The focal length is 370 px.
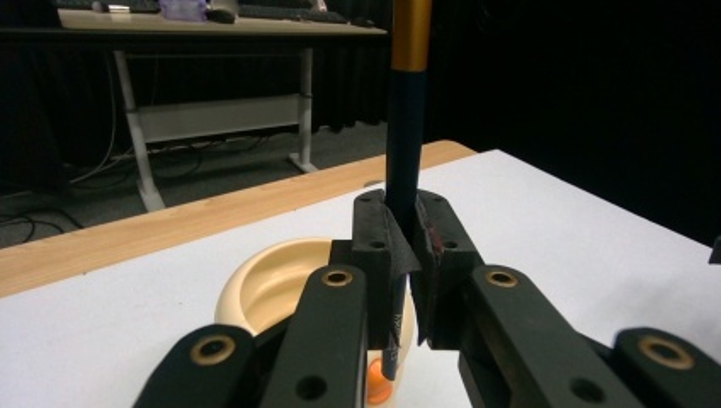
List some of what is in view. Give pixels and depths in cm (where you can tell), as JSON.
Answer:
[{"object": "gold band", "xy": [412, 33]}, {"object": "pen", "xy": [405, 135], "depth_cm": 9.5}]

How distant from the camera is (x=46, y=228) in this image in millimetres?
1398

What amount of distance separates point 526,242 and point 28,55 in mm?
1618

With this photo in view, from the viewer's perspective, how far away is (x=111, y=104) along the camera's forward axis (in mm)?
1457

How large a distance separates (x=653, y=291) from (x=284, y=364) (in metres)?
0.455

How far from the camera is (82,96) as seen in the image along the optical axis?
1.384 meters

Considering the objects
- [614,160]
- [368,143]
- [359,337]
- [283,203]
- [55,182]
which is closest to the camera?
[359,337]

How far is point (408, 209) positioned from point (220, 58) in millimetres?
1666

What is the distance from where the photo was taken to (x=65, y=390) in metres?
0.229

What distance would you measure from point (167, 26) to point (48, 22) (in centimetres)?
27.2

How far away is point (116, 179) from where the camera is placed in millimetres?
1736

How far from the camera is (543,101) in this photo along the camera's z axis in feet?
3.626

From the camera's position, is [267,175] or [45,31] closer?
[45,31]

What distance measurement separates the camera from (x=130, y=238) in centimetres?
37.9

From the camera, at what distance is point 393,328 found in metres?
0.086

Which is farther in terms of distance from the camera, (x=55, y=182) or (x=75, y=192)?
(x=75, y=192)

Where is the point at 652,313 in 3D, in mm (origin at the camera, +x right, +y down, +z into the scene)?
(276, 104, 347)

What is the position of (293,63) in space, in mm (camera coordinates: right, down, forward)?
(-318, -663, 1736)
